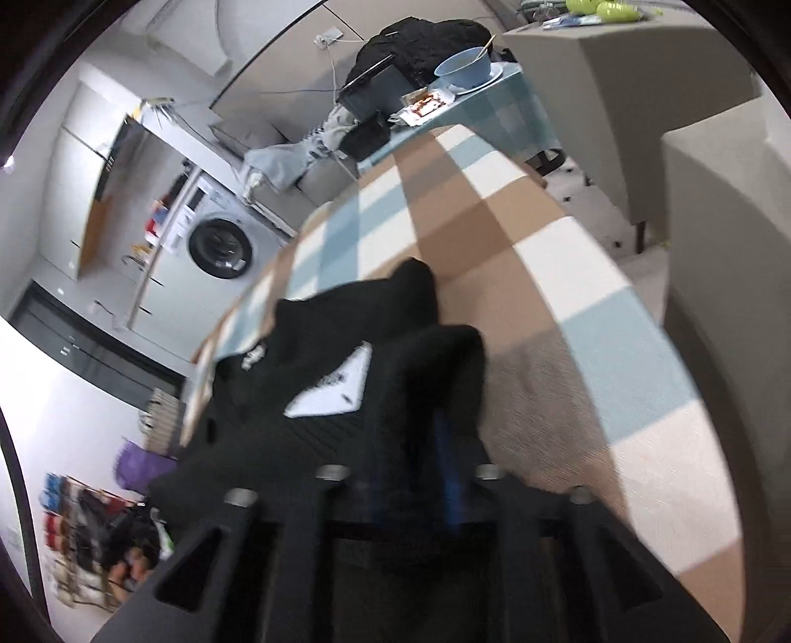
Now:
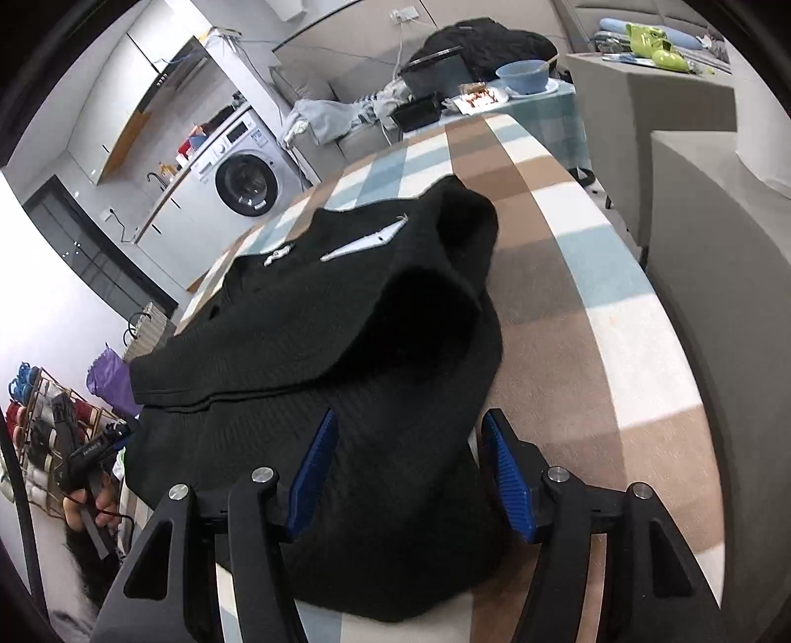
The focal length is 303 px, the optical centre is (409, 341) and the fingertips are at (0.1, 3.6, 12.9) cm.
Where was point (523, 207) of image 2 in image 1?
[508, 278]
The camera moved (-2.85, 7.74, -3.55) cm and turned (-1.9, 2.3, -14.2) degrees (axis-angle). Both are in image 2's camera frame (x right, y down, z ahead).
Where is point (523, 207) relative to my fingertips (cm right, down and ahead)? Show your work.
Match in image 1: (508, 278)
Lens distortion: too large to triangulate
Depth ≈ 21.6 cm
Right of the camera ≈ 9.2 cm
Down from the camera ≈ -10.9 cm
From the fingertips = (right, down, depth) - fingertips = (9.2, -10.9, 21.6) - (0.1, 3.6, 12.9) = (9.1, -14.5, 8.7) cm
Between the fingers? no
